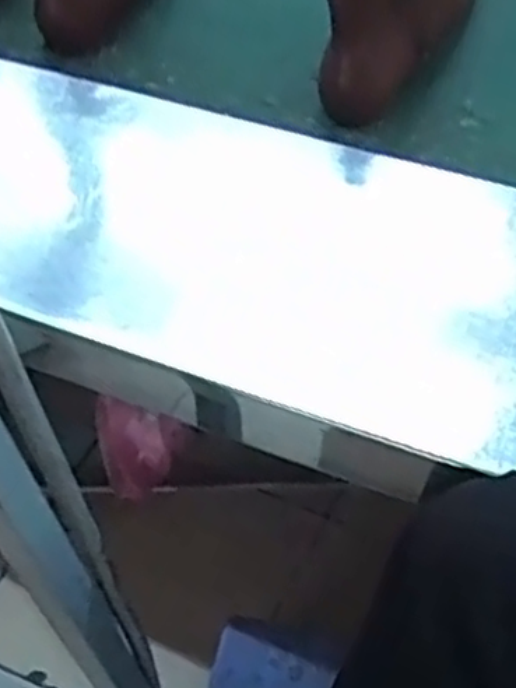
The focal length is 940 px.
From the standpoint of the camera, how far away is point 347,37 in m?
0.724

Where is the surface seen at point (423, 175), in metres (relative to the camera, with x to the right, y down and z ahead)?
(0.120, -0.120, 0.697)

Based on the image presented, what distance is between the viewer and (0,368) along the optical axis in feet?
1.625

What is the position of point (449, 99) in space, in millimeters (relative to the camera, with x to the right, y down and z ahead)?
(155, -194, 785)

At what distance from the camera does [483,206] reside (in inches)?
26.54

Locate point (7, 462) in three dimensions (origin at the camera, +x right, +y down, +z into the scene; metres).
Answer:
(-0.135, 0.065, 0.512)

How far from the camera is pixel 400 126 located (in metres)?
0.773

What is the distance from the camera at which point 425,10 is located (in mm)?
783

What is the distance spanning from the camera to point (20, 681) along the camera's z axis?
1279 millimetres

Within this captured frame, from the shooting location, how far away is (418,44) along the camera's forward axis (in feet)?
2.532

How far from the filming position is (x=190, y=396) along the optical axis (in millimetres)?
623

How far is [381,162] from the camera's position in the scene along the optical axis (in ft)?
2.326

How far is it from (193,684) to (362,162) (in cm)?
81.2
